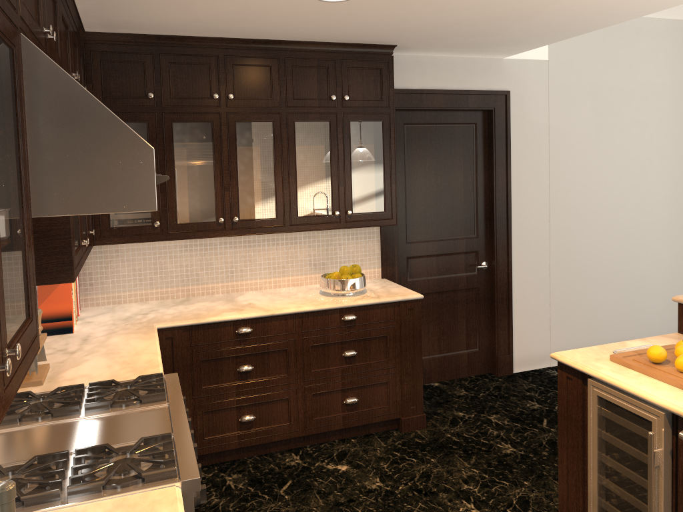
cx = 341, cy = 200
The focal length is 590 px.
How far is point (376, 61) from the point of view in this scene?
4041 millimetres

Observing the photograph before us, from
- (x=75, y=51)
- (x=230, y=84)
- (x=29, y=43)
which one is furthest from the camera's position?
(x=230, y=84)

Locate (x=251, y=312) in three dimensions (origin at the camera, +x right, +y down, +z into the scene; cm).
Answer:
(-54, 67, 353)

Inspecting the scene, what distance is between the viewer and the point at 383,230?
4424 millimetres

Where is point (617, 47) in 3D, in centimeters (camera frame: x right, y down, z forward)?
(239, -132, 510)

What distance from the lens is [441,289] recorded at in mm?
4727

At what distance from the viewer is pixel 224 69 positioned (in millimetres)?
3699

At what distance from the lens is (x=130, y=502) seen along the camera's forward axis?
5.09 ft

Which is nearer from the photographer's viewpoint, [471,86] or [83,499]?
[83,499]

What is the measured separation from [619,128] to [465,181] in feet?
5.09

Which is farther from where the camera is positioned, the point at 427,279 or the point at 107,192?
the point at 427,279

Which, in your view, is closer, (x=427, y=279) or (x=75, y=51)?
(x=75, y=51)

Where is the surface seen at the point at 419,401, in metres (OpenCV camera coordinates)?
(0.52, 1.34, 3.93)

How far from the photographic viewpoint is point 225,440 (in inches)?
138

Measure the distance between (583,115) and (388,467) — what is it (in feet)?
10.8

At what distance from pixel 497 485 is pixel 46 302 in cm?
264

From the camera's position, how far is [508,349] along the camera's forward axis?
487 cm

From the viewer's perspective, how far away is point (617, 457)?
232cm

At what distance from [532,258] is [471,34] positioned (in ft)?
6.76

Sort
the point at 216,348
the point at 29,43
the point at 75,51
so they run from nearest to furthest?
the point at 29,43, the point at 75,51, the point at 216,348

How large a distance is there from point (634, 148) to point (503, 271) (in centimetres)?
170

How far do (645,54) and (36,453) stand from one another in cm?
538

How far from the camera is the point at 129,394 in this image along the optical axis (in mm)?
2275
